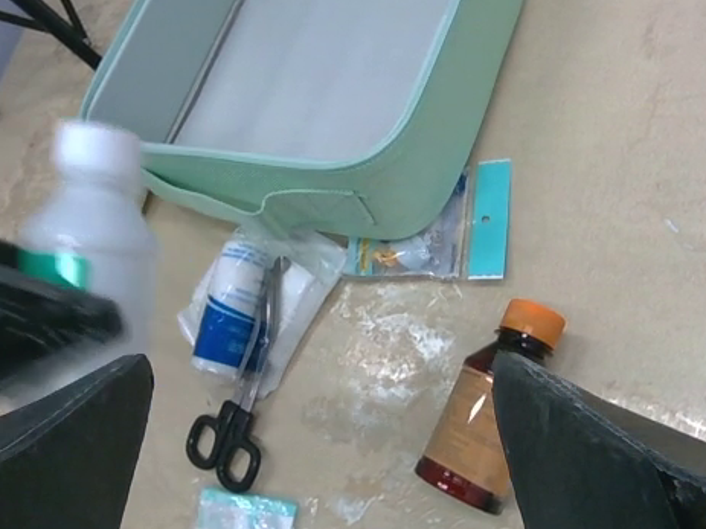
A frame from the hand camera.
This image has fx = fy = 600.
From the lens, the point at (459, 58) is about 322 mm away.
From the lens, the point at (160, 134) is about 454 mm away.
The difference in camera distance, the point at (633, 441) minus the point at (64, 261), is -96 mm.
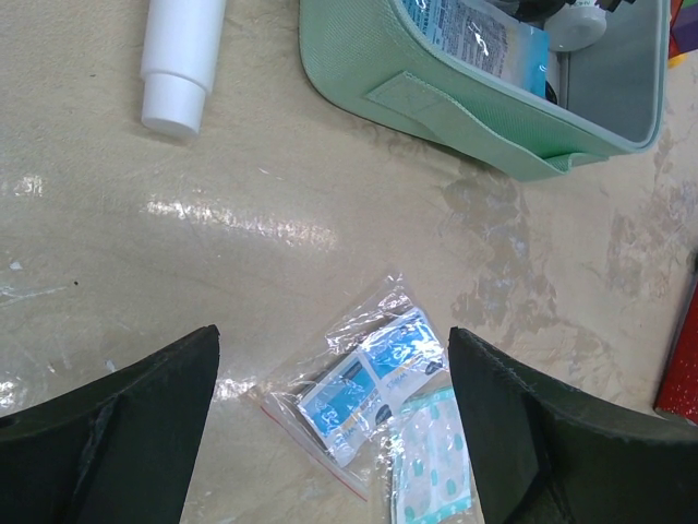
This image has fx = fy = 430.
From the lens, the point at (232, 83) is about 226 mm away.
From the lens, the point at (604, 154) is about 284 mm away.
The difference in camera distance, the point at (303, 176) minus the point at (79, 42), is 59 mm.
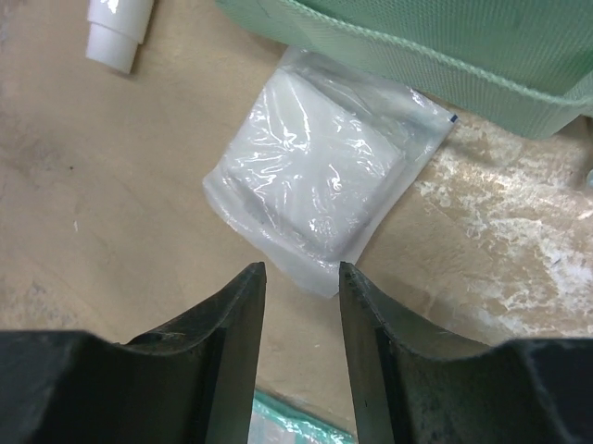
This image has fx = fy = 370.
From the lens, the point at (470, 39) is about 103 mm away.
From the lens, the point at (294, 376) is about 199 mm away.
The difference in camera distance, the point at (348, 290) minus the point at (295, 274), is -79 mm.
